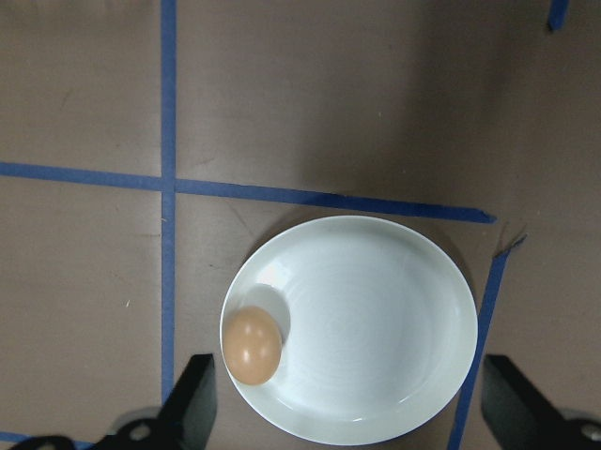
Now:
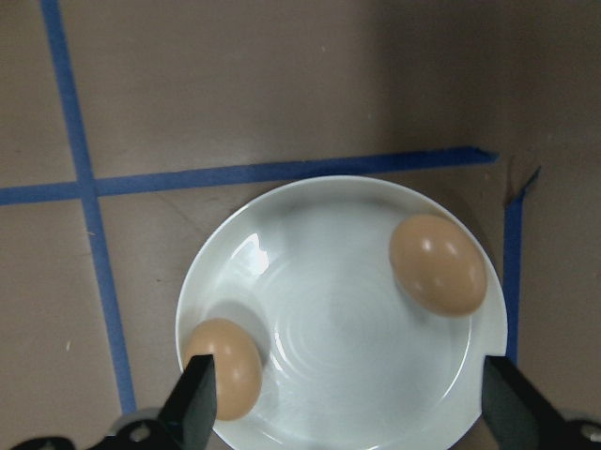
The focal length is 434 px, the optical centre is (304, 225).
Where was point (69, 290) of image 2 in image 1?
[137, 260]
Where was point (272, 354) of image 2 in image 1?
[290, 338]
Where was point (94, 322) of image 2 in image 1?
[152, 288]
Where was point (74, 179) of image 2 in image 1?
[159, 175]
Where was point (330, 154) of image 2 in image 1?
[367, 194]
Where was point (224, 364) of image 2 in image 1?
[256, 342]
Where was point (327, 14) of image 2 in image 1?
[388, 87]
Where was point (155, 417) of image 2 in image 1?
on the gripper
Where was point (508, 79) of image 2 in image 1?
[517, 163]
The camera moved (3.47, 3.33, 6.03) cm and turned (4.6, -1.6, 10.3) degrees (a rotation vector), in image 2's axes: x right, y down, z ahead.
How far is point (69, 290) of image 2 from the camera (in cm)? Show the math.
Same point in image 1: (137, 260)
Lens distortion: small
With the camera's turn undone = (137, 260) rotated by (-4.6, 1.6, -10.3) degrees = (161, 323)
Shift in x = 161 - 69 = 92 px
Pixels from centre = 161 - 304 = -143 px
Depth = (focal length * move right - pixels from centre * move ahead) / shift = (434 * 3.47 - (-143) * 6.03) / 92 = (1505.98 - (-862.29)) / 92 = 2368.27 / 92 = 25.7 cm
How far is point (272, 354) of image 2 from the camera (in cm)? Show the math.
Same point in image 1: (290, 338)
Lens distortion: small
With the camera's turn undone = (290, 338) rotated by (-4.6, 1.6, -10.3) degrees = (326, 376)
Shift in x = 326 - 272 = 54 px
Pixels from centre = 326 - 304 = 22 px
Depth = (focal length * move right - pixels from centre * move ahead) / shift = (434 * 3.47 - 22 * 6.03) / 54 = (1505.98 - 132.66) / 54 = 1373.32 / 54 = 25.4 cm
